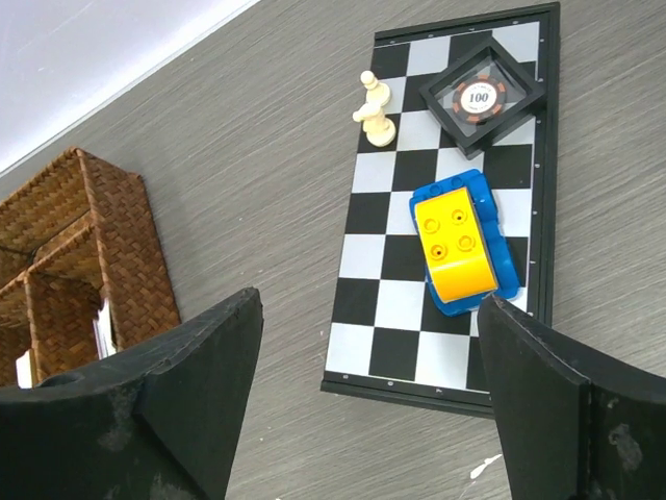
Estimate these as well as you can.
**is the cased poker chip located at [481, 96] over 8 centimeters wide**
nope

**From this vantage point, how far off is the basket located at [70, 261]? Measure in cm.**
Approximately 45.0 centimeters.

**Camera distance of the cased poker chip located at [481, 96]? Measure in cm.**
Looks like 34.5 centimeters.

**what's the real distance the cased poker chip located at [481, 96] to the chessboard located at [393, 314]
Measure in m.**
About 0.179 meters, straight-line.

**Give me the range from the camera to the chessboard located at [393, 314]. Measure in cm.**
Roughly 33.3 centimeters from the viewpoint.

